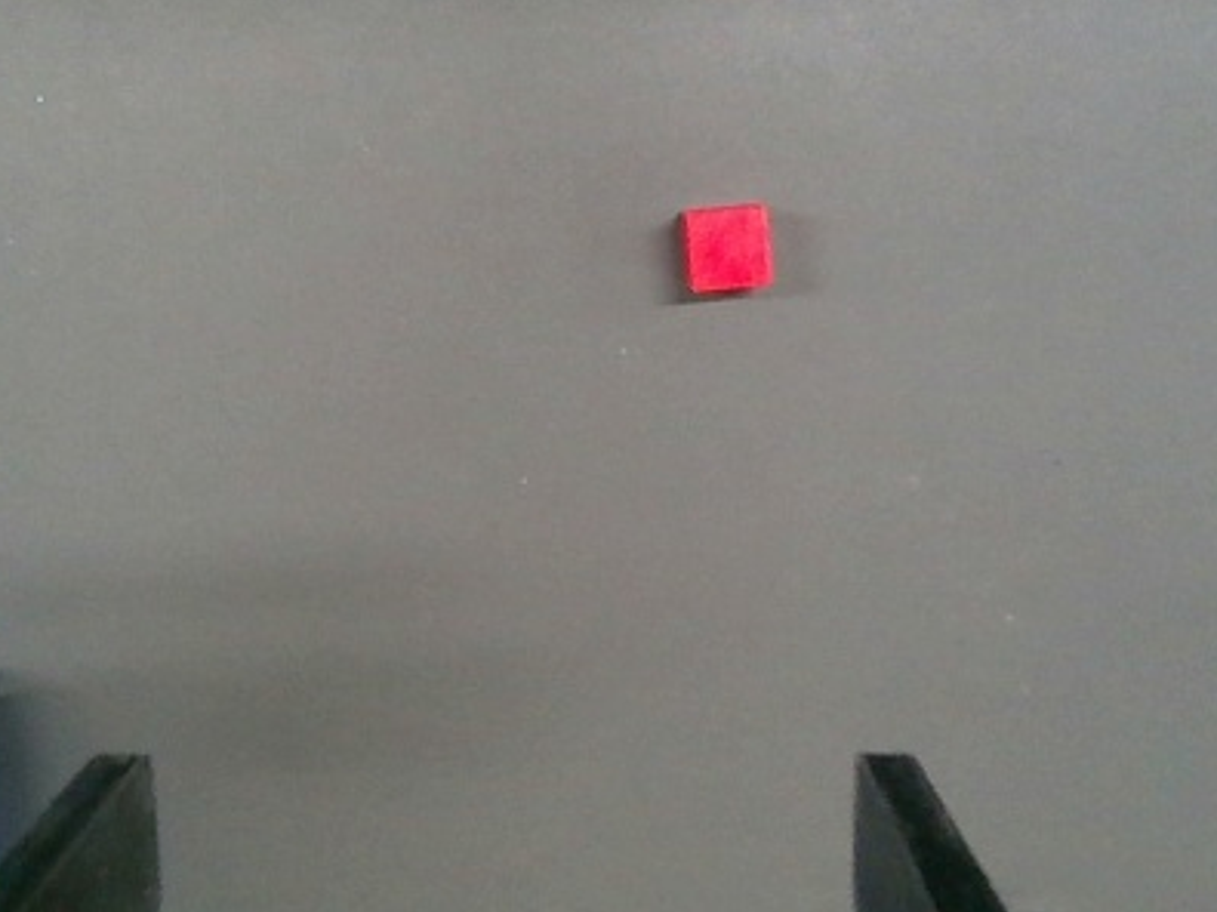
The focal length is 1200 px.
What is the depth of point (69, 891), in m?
0.12
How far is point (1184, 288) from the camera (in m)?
0.57
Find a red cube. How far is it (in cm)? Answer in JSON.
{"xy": [725, 251], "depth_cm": 54.7}
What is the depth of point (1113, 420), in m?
0.58
